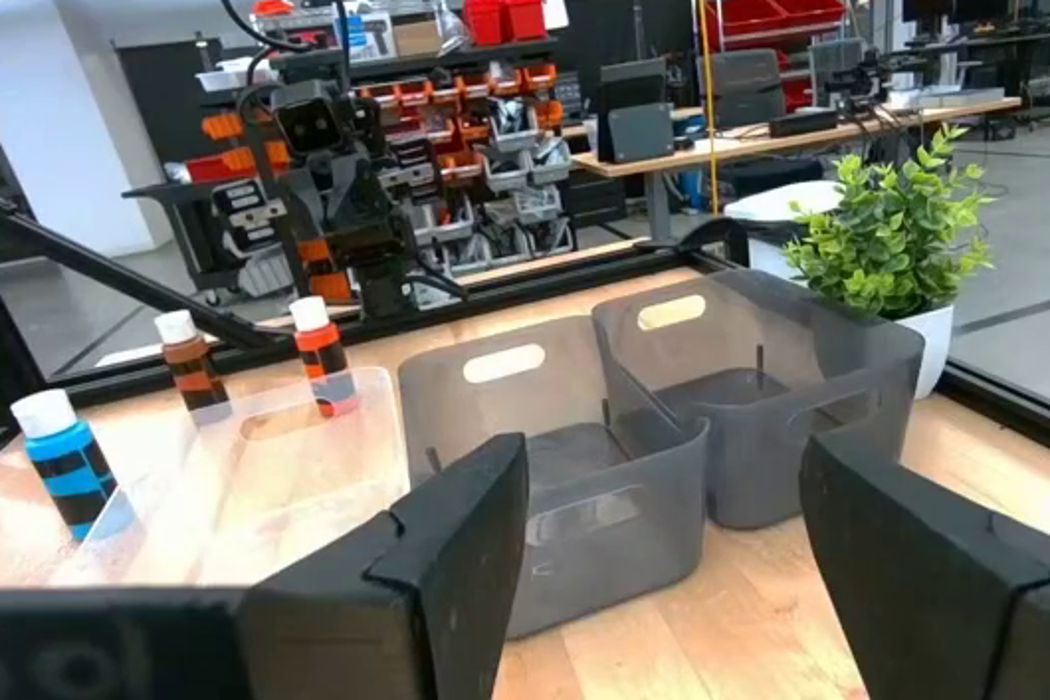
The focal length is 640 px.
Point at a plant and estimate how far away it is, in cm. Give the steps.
Position in the image: (880, 256)
Opposite edges: (871, 165), (913, 314)
Size in the image = √((913 − 871)² + (314 − 165)²) = 155 px
Actual size ≈ 10.0 cm
Distance = focal length × actual size / size in the image = 640 × 10.0 / 155 = 41.3 cm
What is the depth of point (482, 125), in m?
2.523
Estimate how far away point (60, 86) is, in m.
3.843
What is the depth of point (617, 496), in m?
0.297
